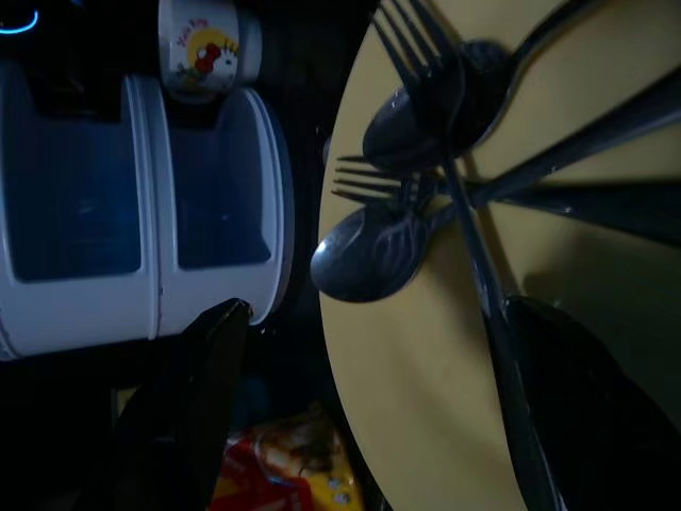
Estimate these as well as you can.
Give me the direct distance from the surface at (265,84) to the surface at (551,463). In inches, please. Digits only. -> 16.1
What's the distance from my viewpoint to the surface at (551,463)? In inches, please. Digits only. -> 3.2
Can you tell me whether the surface at (265,84) or the surface at (70,292) is closer to the camera? -> surface at (70,292)
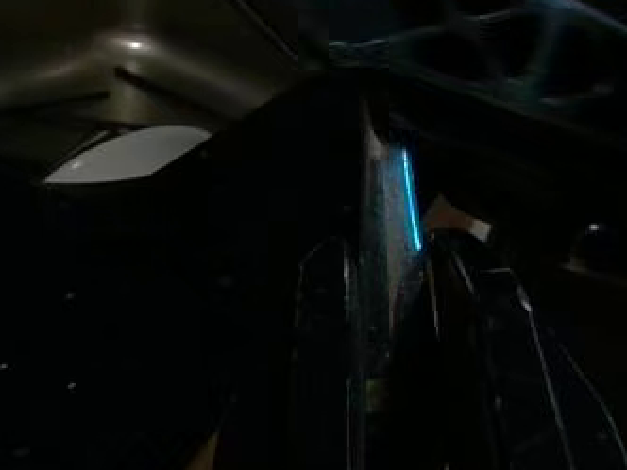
Give me the direct distance from the surface at (135,119) to the surface at (484,250). In inches, please. Digits only. -> 26.7
What's the distance from my viewpoint to the surface at (484,250)? In inches, please. Digits only. -> 3.8
Can you tell me whether the surface at (135,119) or the surface at (501,293) is closer to the camera? -> surface at (501,293)
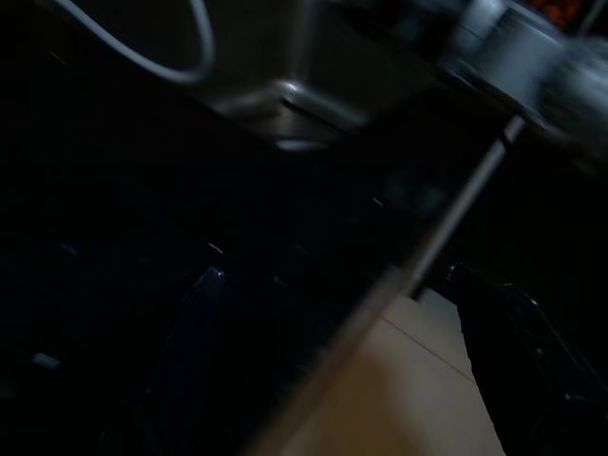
Give me the direct distance from the surface at (589,121) to the surface at (520,89). In inches, please. Digits only. -> 1.6
What's the distance from my viewpoint to the surface at (586,81)? In inches, please. Digits only. -> 8.4
Can you tell me whether the surface at (520,89) or the surface at (177,345) is closer to the camera? -> surface at (177,345)
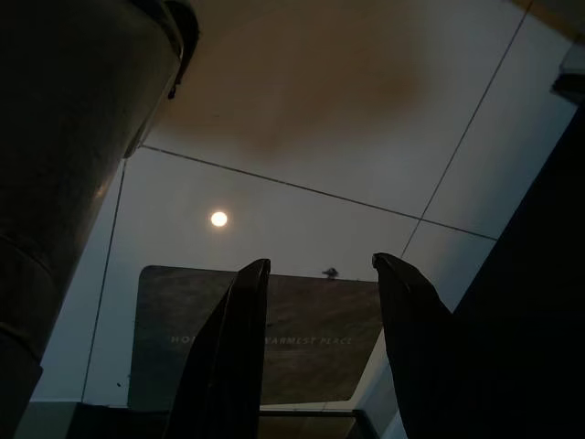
Give me the direct distance from the surface at (335,380) to the surface at (159,186). In inches, please. Digits only. -> 24.8
What's the distance from my viewpoint to the surface at (335,380)? In inches, please. Digits only. -> 35.2
Can you tell me whether the surface at (337,385) or the surface at (159,186) is closer to the camera? -> surface at (159,186)
